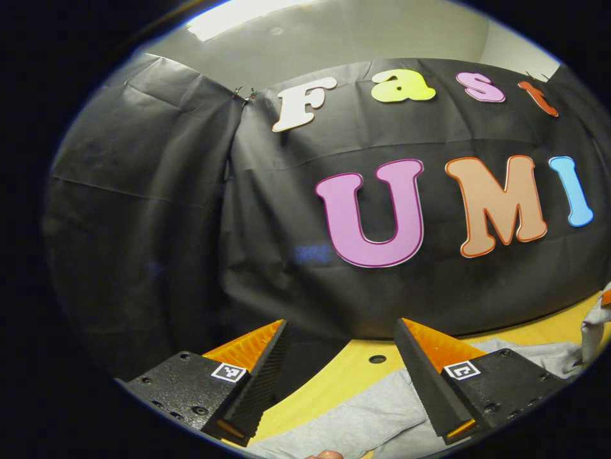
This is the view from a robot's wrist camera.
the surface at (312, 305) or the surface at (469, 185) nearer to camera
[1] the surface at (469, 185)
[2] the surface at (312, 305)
1
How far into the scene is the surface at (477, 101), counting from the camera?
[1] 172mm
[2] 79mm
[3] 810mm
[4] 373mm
4
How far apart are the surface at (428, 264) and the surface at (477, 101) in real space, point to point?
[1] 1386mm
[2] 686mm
2
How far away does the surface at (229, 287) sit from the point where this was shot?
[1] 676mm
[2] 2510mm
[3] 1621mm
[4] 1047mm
1
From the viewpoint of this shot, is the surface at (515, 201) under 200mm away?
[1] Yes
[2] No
2
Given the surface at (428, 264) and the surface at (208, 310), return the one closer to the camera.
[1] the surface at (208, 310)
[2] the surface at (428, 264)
2
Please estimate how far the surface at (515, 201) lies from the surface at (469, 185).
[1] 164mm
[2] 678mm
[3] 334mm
1
